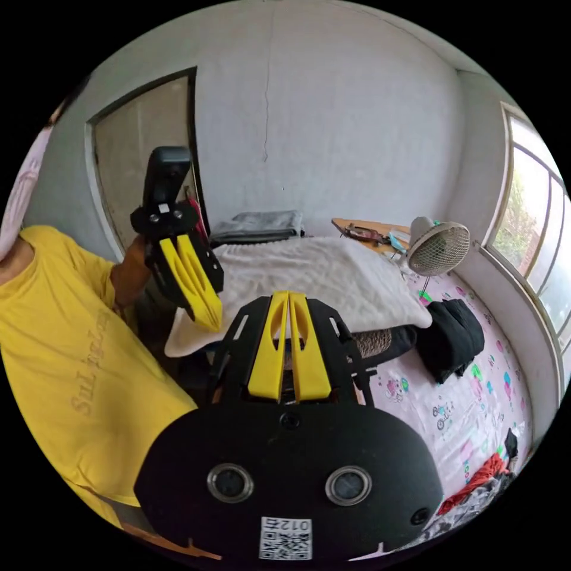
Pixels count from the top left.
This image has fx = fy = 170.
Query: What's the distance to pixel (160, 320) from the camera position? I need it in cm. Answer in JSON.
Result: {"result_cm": 124.1}
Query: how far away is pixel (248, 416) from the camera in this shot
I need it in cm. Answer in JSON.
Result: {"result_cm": 4.4}
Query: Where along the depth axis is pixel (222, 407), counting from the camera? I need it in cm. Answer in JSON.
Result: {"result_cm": 4.6}
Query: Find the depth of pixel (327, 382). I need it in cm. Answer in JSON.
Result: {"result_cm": 6.1}
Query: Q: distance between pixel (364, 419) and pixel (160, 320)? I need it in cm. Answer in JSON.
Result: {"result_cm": 168.4}
